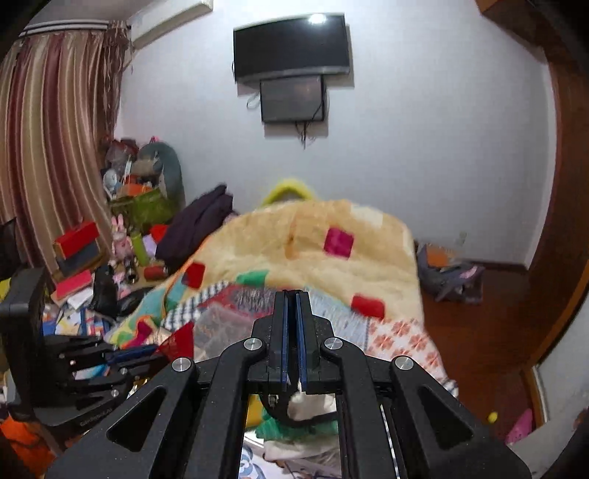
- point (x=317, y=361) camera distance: 70 millimetres
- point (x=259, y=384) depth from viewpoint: 63 millimetres
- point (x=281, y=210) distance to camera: 771 millimetres
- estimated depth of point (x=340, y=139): 1280 millimetres
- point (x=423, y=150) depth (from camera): 1152 millimetres
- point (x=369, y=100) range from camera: 1107 millimetres
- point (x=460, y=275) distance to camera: 1014 millimetres
